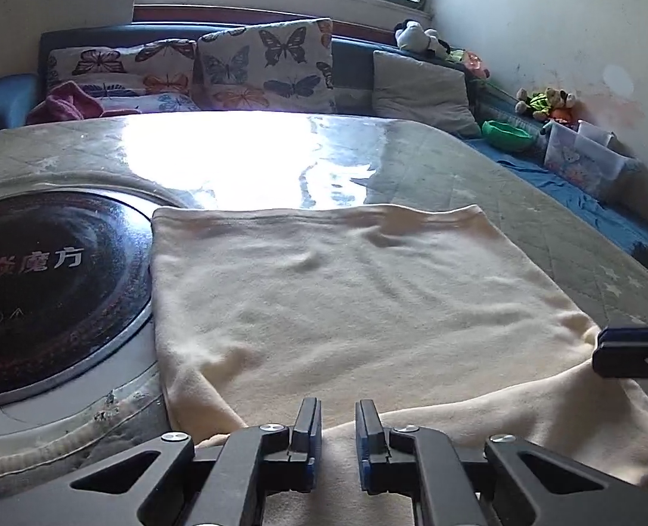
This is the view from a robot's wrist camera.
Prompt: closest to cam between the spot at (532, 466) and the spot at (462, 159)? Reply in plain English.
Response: Between the spot at (532, 466) and the spot at (462, 159), the one closer to the camera is the spot at (532, 466).

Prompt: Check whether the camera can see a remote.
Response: No.

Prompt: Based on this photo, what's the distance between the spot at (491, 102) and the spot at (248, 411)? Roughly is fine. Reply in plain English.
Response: distance from the spot at (491, 102) to the spot at (248, 411) is roughly 99 inches

